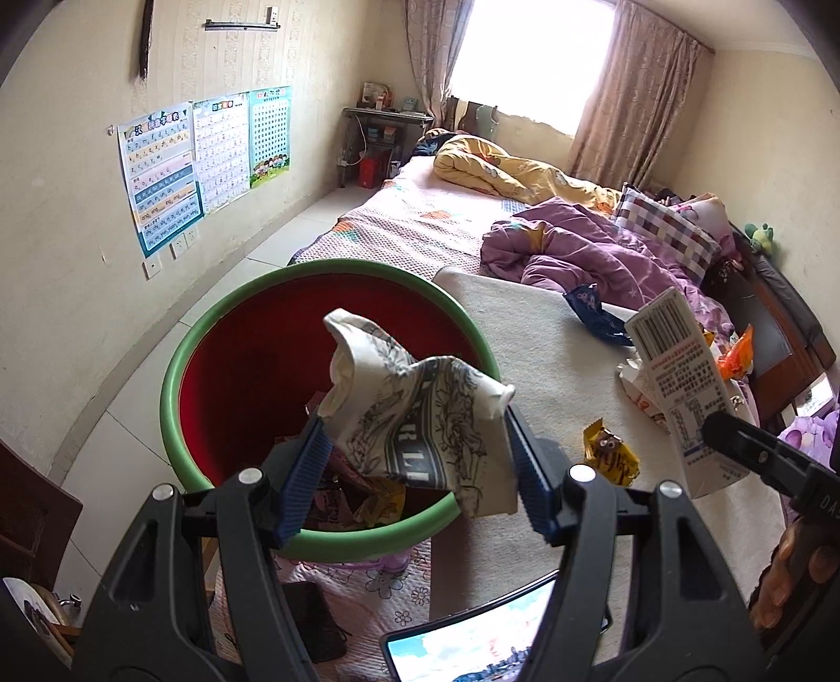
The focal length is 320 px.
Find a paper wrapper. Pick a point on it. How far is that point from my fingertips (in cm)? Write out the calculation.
Where the fingertips would meet: pixel (416, 413), depth ≈ 13.1 cm
Paper wrapper: pixel (427, 422), depth ≈ 9.6 cm
Ahead = object depth - fingertip depth = 9.6 - 13.1 = -3.5 cm
Right of the fingertips ≈ 0.3 cm
Down from the fingertips ≈ -0.6 cm
Total distance = √(ahead² + right² + down²) = √((-3.5)² + 0.3² + (-0.6)²) = 3.6 cm
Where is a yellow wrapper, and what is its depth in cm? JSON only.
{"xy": [608, 453], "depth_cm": 21.5}
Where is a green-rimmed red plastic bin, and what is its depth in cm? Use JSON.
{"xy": [243, 372], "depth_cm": 26.3}
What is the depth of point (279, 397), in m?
0.318
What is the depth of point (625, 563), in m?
0.165
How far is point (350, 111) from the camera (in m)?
2.136
